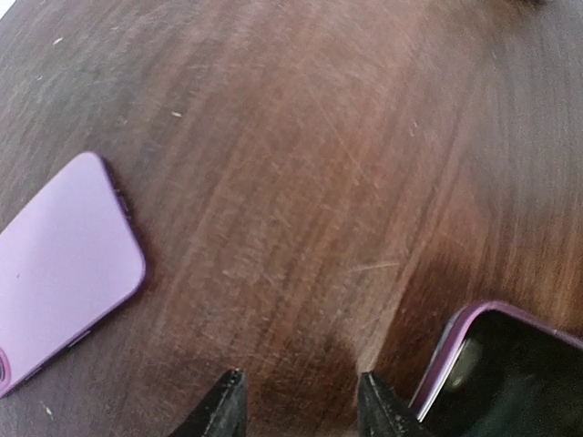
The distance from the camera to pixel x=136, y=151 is 5 inches.
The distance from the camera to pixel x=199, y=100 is 5 inches.
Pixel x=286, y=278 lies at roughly 4 inches from the camera.
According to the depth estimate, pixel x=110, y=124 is 5 inches from the camera.
